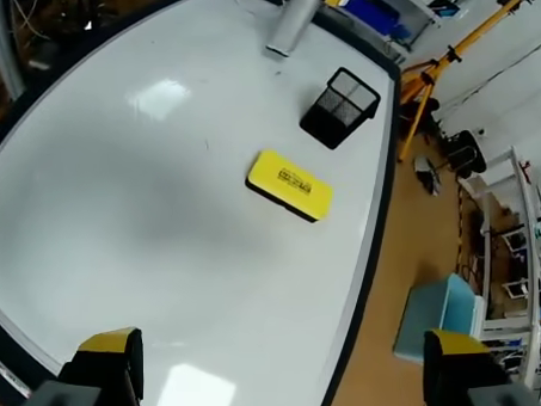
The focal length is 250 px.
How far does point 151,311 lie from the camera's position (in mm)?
225

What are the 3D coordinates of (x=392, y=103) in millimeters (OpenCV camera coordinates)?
(298, -256, 541)

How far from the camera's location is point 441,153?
2.08 metres

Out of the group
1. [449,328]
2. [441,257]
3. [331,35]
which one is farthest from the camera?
[441,257]

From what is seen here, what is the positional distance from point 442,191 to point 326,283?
2.10m

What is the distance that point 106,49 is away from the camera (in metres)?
0.33

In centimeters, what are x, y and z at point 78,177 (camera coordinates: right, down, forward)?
(-23.9, -3.8, 24.5)

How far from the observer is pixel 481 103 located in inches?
68.04

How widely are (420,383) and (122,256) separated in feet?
5.96

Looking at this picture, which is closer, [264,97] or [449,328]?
[264,97]

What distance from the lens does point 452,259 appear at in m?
1.59

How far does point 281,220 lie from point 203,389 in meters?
0.23

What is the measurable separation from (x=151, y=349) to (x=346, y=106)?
379 mm

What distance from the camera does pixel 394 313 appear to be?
4.045 feet

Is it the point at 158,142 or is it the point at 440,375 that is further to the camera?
the point at 158,142

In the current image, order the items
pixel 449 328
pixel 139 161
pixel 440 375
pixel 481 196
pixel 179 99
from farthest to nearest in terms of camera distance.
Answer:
pixel 481 196 → pixel 449 328 → pixel 179 99 → pixel 139 161 → pixel 440 375

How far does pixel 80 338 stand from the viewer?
183 mm

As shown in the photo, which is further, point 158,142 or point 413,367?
point 413,367

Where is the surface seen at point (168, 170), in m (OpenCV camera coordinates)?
(-0.125, -0.042, 0.291)

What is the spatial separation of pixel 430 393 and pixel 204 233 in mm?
261

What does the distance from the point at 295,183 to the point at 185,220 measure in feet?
0.46

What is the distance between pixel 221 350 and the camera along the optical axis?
9.20 inches

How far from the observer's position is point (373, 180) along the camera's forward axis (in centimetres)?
40.5
